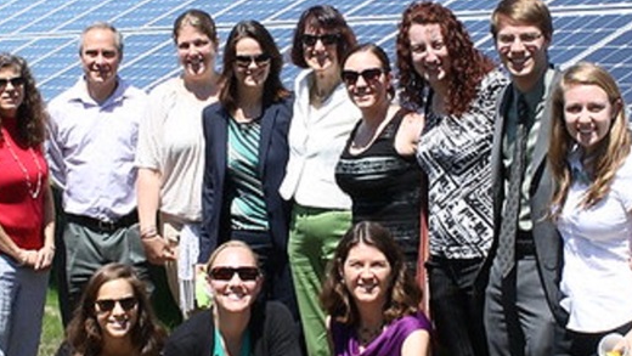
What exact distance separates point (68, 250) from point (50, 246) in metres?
0.13

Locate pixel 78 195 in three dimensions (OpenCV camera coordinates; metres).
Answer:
(-1.04, 0.07, 6.86)

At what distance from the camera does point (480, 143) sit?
18.3 feet

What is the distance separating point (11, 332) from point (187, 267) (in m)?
0.86

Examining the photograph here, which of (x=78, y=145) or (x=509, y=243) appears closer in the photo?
(x=509, y=243)

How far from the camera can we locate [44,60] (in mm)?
12985

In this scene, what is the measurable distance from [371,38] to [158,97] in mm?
3237

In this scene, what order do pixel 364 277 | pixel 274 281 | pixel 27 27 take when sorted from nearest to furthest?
pixel 364 277
pixel 274 281
pixel 27 27

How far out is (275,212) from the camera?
632cm

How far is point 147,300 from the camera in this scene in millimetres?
5786

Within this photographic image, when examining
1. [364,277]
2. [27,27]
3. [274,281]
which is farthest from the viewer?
[27,27]

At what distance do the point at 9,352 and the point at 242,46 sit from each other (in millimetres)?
1807

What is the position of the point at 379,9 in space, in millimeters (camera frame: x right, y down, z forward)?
(426, -1126, 10555)

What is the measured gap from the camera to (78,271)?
6891 mm

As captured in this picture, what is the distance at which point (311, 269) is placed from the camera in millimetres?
6201

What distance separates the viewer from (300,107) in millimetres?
6204

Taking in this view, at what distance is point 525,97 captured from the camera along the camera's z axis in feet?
18.1

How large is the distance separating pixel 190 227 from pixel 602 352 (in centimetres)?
227

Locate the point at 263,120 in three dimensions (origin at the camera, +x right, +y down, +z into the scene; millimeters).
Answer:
(-212, -227, 6286)

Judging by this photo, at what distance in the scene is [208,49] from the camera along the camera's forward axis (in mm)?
6616

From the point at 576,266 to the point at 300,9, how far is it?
6556mm

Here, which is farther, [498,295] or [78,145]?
[78,145]
